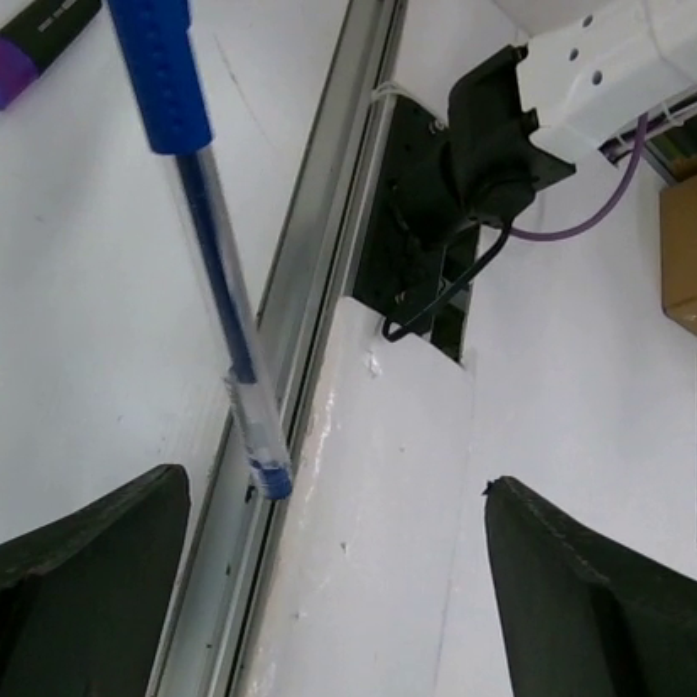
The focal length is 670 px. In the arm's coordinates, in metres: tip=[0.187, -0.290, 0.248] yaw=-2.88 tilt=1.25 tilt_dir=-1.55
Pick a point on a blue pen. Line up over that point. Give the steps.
Blue pen: at (151, 26)
Spot straight below the gripper: (68, 549)
Error right in the picture ≈ -0.065 m (measured in the arm's xy plane; from this camera angle, the point appears right of the landing spot)
Error up in the picture ≈ 0.047 m
Picture right, in the arm's axes = (cos(yaw), sin(yaw)) = (cos(-2.88), sin(-2.88)) = (-0.966, -0.259)
Picture up, in the arm's axes = (-sin(yaw), cos(yaw)) = (0.259, -0.966)
Move = error right × picture right + error up × picture up = -0.065 × (-0.966, -0.259) + 0.047 × (0.259, -0.966) = (0.075, -0.029) m
New position = tip + move = (0.187, -0.290) + (0.075, -0.029) = (0.262, -0.319) m
Distance to move = √(0.075² + (-0.029)²) = 0.080 m
Lined up before the move (within 0.02 m)? 0.080 ≥ 0.02, so no
